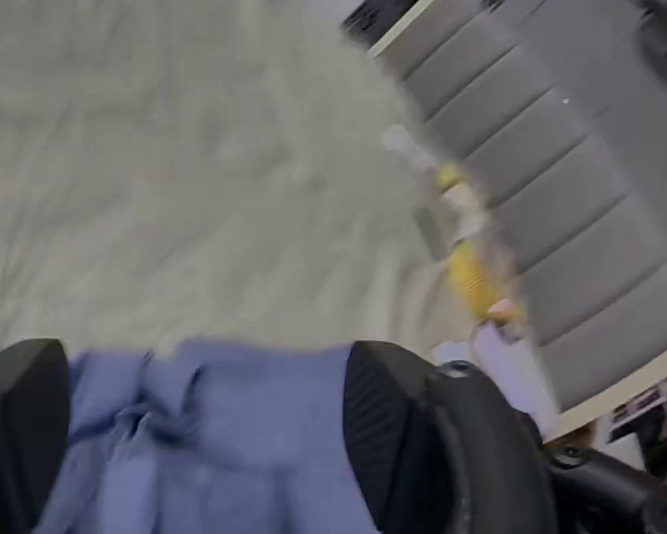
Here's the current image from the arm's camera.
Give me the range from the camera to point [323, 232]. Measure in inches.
about 17.7 in
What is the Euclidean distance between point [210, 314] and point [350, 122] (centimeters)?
about 51.9 cm
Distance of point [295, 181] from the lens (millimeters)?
about 457 mm
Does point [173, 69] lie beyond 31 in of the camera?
nope
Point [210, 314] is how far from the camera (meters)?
about 0.278 m
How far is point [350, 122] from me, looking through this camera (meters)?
about 0.712 m
